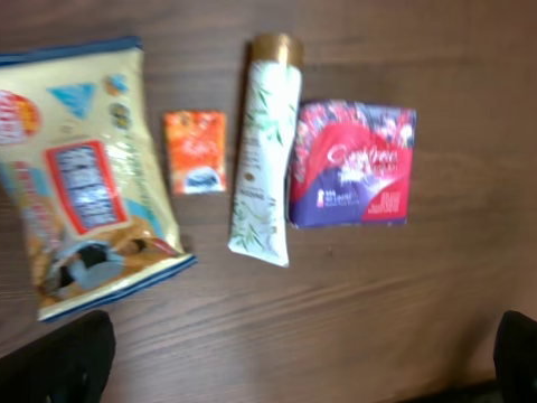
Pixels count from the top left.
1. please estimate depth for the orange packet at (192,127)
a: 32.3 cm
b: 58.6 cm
a: 32.3 cm
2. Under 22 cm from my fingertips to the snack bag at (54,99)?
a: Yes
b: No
b: No
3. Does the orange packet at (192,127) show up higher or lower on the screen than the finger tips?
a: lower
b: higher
b: higher
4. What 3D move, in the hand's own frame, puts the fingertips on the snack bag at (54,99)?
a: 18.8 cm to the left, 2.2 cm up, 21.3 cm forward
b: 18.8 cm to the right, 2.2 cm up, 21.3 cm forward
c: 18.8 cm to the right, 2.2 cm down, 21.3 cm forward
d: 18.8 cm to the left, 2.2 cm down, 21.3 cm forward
a: 18.8 cm to the left, 2.2 cm up, 21.3 cm forward
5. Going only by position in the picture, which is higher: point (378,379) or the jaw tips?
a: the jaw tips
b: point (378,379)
a: the jaw tips
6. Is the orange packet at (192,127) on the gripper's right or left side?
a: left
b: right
a: left
